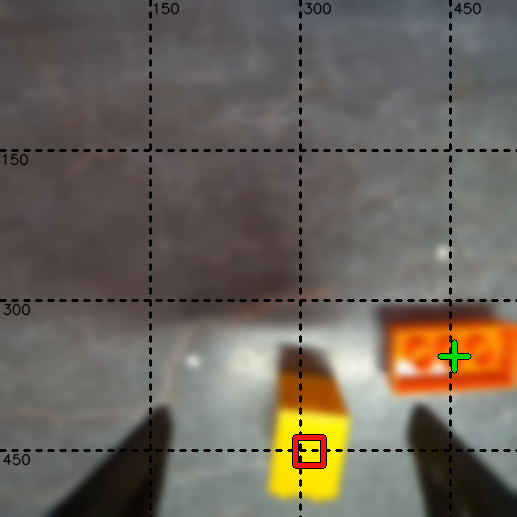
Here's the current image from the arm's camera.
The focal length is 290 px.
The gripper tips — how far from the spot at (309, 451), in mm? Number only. 49
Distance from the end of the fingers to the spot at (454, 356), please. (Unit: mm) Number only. 105
